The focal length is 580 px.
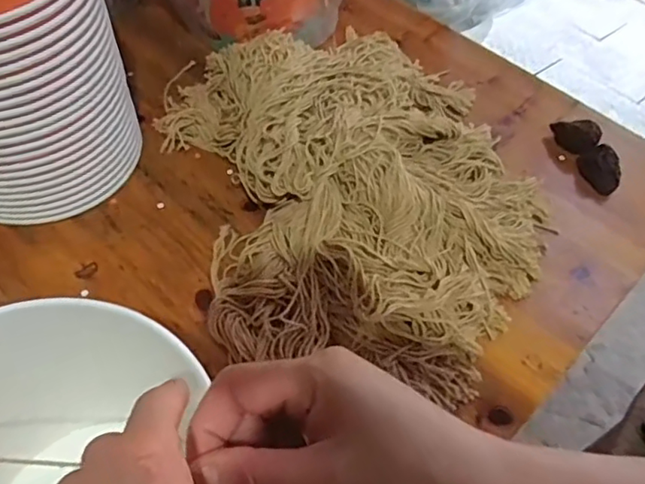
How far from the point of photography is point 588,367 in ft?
3.87

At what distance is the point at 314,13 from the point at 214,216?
24.5 centimetres

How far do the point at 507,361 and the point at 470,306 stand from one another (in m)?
0.05

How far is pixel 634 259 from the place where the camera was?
1.551 feet

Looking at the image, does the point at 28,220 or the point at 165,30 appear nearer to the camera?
the point at 28,220

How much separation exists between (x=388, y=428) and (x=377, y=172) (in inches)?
9.95

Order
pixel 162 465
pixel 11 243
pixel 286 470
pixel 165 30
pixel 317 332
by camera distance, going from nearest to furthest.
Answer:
1. pixel 162 465
2. pixel 286 470
3. pixel 317 332
4. pixel 11 243
5. pixel 165 30

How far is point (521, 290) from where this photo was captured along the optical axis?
1.475ft

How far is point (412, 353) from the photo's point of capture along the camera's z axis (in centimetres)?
39.2

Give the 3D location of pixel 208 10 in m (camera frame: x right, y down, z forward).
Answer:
(-0.111, -0.226, 0.563)

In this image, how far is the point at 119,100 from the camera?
0.48m

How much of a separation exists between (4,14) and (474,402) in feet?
1.26

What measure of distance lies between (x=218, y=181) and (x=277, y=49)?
133mm

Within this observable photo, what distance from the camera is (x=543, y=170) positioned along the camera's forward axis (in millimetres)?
541

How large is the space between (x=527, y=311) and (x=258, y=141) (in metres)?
0.25

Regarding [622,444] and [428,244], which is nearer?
[428,244]

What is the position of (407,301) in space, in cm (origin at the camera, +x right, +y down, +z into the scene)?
(5.7, 4.0, 38.5)

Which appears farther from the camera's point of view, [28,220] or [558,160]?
[558,160]

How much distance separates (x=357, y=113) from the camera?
1.559 ft

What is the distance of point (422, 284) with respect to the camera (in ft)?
1.34

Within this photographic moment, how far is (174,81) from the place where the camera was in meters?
0.56

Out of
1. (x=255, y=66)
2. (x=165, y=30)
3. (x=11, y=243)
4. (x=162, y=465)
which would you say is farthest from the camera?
(x=165, y=30)

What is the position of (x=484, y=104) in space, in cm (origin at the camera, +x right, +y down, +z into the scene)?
(16.5, -14.0, 58.7)
